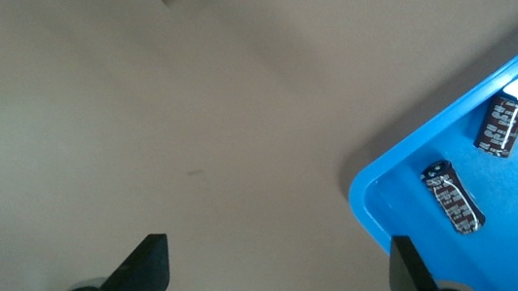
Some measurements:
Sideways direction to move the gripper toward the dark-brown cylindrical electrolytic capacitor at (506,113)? right
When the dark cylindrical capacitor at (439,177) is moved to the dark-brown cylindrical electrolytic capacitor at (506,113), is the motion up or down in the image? up
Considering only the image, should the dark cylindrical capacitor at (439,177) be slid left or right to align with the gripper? left
